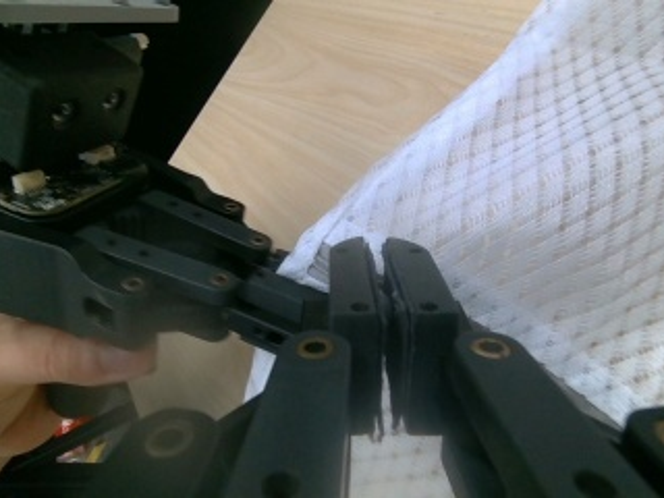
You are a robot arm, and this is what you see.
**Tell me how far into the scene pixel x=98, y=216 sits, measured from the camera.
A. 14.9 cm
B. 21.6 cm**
A. 14.9 cm

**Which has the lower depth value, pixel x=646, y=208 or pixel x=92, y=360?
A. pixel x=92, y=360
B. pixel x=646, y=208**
B. pixel x=646, y=208

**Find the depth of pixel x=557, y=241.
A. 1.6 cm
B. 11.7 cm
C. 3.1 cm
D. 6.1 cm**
B. 11.7 cm

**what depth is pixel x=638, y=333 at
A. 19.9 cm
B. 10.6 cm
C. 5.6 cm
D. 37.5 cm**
B. 10.6 cm

